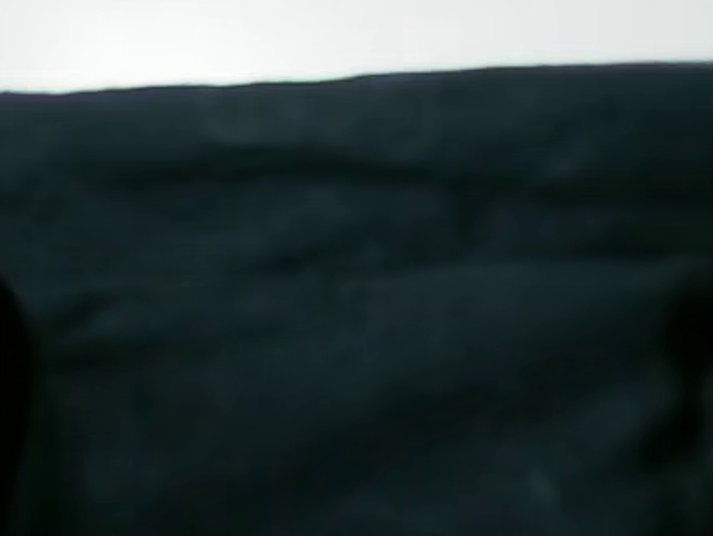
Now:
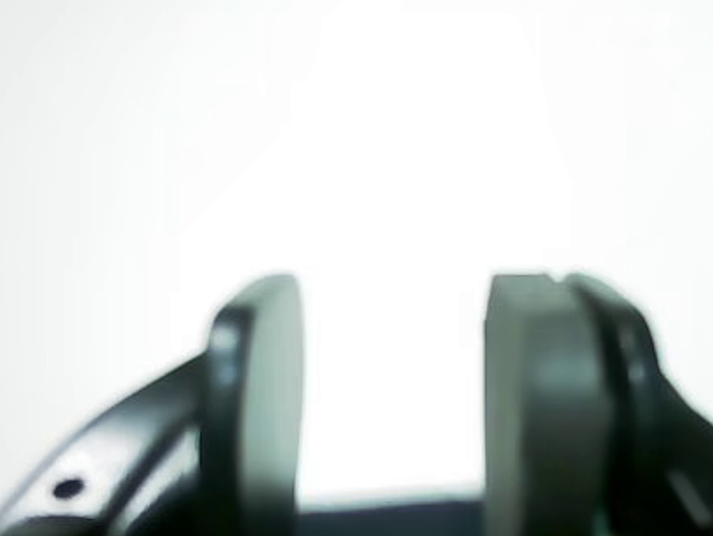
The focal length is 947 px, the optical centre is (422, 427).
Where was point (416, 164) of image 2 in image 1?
out of view
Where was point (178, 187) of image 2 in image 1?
out of view
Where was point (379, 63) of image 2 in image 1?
out of view
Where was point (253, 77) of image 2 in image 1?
out of view
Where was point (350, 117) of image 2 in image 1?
out of view
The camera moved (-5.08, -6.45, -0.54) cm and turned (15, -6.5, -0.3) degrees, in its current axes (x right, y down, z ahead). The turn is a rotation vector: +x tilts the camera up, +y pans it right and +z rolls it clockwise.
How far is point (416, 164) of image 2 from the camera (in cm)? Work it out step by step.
Same point in image 1: out of view, so can't triangulate
Depth by eye ≈ 32.5 cm
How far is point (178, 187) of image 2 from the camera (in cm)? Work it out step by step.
Same point in image 1: out of view, so can't triangulate
Depth by eye ≈ 34.2 cm
